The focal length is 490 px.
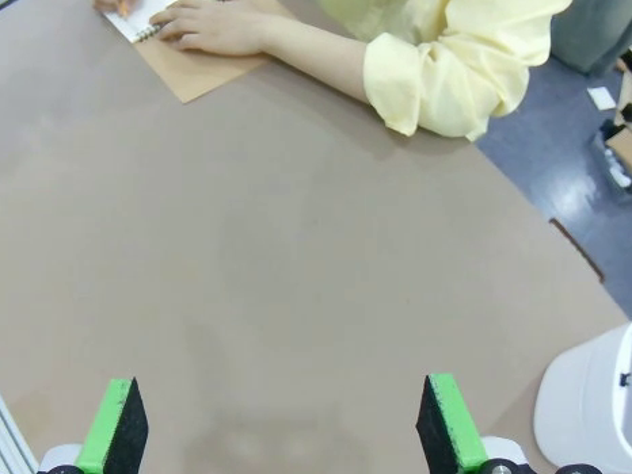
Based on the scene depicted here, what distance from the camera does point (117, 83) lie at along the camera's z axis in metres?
0.567

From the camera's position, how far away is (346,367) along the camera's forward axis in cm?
45.3

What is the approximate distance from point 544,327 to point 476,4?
14.36 inches

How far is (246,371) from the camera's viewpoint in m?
0.442

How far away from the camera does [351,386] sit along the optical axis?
0.446 meters

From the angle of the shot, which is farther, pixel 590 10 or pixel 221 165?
pixel 590 10

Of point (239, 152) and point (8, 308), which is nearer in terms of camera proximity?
point (8, 308)

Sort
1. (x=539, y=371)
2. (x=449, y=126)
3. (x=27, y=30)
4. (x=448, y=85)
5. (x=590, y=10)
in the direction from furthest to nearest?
(x=590, y=10) → (x=27, y=30) → (x=449, y=126) → (x=448, y=85) → (x=539, y=371)

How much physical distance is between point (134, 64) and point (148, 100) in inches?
2.78

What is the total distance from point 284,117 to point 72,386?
0.375 meters

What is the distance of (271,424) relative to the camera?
1.392ft

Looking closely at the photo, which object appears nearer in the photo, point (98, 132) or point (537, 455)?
point (537, 455)

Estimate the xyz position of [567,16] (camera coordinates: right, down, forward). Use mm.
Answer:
(1062, -923, 1739)

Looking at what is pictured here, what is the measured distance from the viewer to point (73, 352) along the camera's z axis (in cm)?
43.0

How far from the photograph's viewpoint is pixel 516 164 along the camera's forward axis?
5.611 ft

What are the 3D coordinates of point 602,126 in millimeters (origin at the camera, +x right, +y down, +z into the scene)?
(1180, -457, 1756)

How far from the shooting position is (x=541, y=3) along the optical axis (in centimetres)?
48.4

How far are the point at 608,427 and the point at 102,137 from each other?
59.1 centimetres

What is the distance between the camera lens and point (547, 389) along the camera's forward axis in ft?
1.444

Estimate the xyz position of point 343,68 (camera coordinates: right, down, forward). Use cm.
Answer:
(3.3, -19.2, 53.8)

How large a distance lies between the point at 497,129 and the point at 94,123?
1.578m

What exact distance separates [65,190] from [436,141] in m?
0.433

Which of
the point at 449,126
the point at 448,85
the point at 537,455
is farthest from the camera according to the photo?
the point at 449,126
